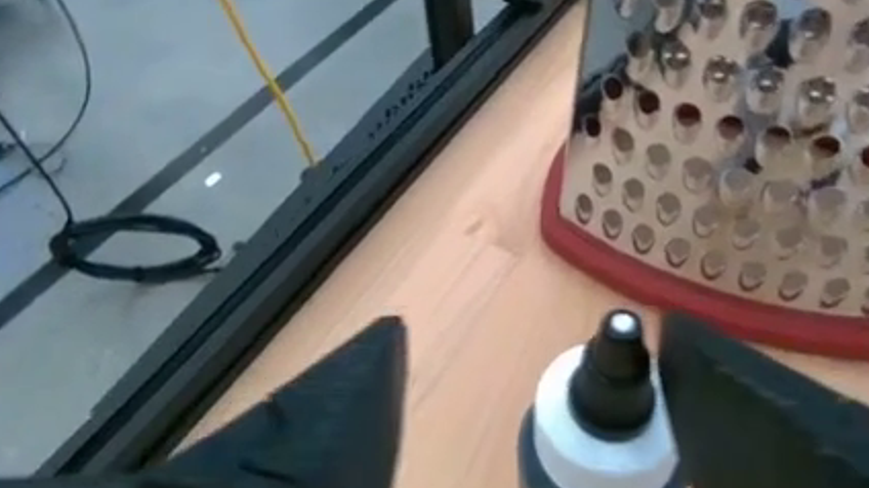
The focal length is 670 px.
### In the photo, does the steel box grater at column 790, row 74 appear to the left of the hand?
No.

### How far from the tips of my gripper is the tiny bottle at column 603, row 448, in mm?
25 millimetres.

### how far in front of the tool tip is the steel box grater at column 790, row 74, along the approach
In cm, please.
8.1 centimetres.

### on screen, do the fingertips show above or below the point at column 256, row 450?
Above.

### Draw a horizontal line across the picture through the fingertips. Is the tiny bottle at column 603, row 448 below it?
Yes.

